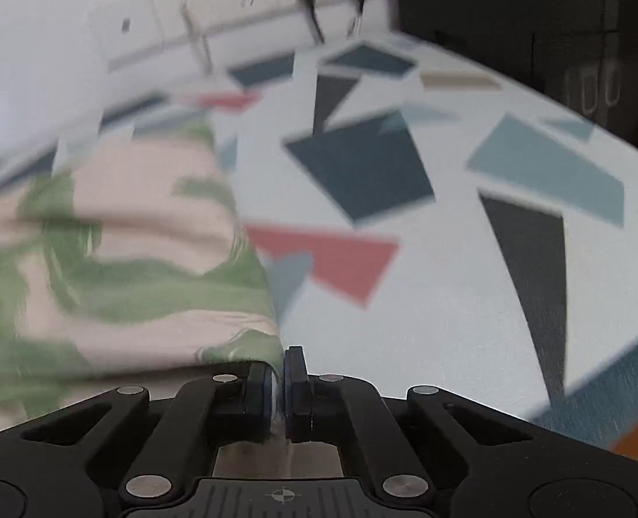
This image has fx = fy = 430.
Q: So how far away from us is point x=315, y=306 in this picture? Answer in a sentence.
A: It's 20.7 cm away.
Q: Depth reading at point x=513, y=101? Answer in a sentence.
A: I'd estimate 36.3 cm.
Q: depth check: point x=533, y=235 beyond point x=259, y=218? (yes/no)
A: No.
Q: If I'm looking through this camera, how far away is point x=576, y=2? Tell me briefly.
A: 35.2 cm.
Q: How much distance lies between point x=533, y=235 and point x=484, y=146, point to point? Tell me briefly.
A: Straight line: 10.7 cm.
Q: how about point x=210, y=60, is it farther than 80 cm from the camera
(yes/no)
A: No.
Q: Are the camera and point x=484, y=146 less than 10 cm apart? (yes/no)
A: No.
